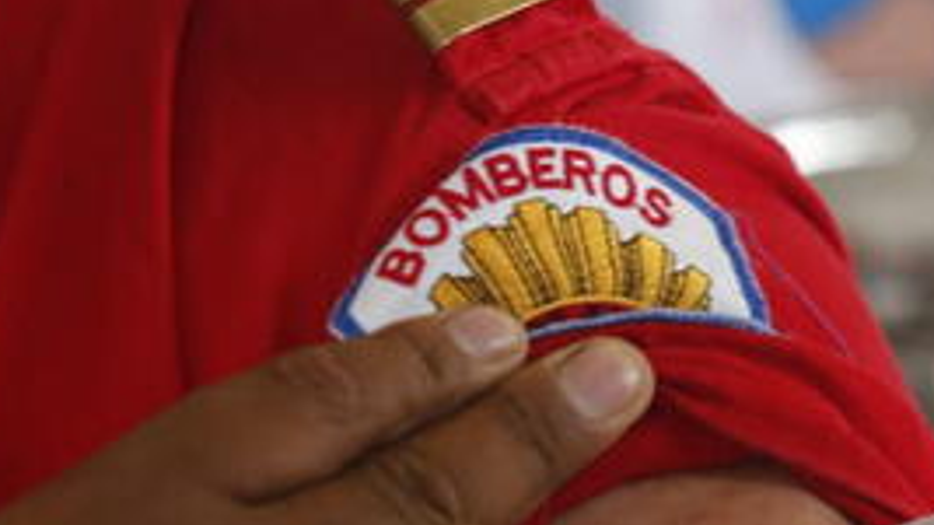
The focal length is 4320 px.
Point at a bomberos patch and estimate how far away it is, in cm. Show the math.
Pixel: (561, 243)
Endpoints: (372, 260), (739, 239)
Size in pixels = sqrt((739 - 372)^2 + (260 - 239)^2) = 368 px
True size ≈ 7.9 cm
Depth = focal length * true size / size in pixels = 4320 * 7.9 / 368 = 92.7 cm
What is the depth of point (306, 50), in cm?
96.2
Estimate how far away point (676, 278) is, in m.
0.936
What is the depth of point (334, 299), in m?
0.930
